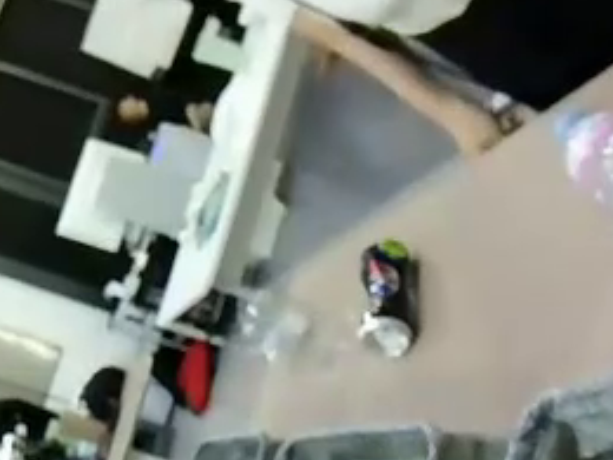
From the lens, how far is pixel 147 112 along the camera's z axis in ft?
21.664

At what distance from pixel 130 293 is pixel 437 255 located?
15.862 feet

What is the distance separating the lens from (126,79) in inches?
273.49

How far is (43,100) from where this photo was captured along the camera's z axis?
22.017ft

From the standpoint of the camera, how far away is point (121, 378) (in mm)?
2507

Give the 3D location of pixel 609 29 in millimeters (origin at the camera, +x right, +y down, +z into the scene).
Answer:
(292, -190, 778)

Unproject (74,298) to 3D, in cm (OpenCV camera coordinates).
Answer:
(-169.1, 49.4, 617.7)

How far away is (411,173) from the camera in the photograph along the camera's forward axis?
351.4 centimetres

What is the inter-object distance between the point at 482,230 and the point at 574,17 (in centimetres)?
21.9

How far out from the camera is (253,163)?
2089 millimetres

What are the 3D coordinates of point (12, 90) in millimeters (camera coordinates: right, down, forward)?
(-2318, -1155, 6651)

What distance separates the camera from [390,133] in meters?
3.904

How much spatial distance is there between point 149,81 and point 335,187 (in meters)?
2.983

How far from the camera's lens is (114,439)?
2292 mm

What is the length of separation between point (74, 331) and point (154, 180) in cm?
136.6

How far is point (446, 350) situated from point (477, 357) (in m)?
0.055

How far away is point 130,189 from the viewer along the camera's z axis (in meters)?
5.520
